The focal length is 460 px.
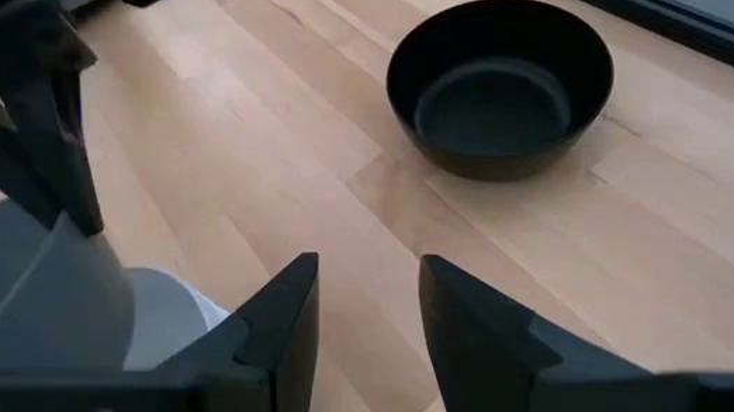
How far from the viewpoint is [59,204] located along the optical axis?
16.2cm

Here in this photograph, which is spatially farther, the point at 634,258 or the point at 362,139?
the point at 362,139

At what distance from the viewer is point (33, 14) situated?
0.466ft

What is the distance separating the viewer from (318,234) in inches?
14.50

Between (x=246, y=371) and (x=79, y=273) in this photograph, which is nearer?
(x=246, y=371)

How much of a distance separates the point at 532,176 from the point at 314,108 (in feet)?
0.683

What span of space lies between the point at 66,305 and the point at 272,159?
0.910 ft

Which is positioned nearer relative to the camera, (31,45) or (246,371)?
(246,371)

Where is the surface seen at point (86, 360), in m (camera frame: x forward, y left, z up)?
(0.157, 0.101, -0.056)

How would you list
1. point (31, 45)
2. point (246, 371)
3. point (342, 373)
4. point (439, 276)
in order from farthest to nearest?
point (342, 373)
point (31, 45)
point (439, 276)
point (246, 371)

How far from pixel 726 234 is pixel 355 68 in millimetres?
326

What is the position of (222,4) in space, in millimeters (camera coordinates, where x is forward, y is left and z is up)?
(558, 184, 255)

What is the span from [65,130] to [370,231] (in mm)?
237

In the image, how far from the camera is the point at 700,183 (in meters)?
0.331

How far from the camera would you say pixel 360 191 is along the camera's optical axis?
0.381 meters

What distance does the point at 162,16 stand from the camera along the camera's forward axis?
57.4 cm

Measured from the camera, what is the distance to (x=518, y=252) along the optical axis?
330 mm

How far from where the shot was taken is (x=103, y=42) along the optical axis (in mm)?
573

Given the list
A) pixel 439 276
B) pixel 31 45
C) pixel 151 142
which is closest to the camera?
pixel 439 276

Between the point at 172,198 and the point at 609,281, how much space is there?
0.363 meters

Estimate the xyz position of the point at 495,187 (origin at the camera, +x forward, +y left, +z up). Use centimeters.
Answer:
(35.9, -9.9, 1.4)

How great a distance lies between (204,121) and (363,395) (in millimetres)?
312

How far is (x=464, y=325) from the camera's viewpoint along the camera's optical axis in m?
0.081
